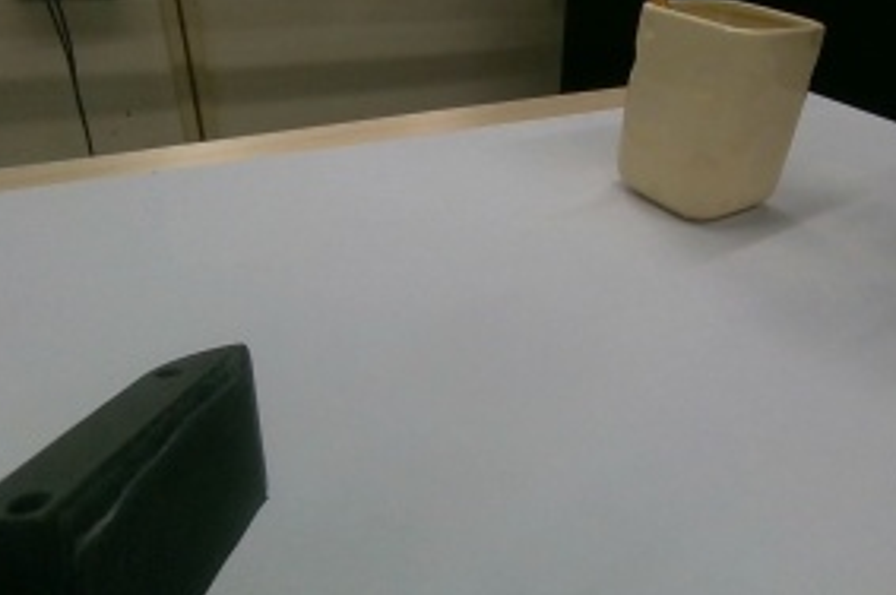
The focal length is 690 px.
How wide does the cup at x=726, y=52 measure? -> Approximately 0.096 m
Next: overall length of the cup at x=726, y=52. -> Approximately 0.142 m
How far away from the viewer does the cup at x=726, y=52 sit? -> Approximately 0.351 m
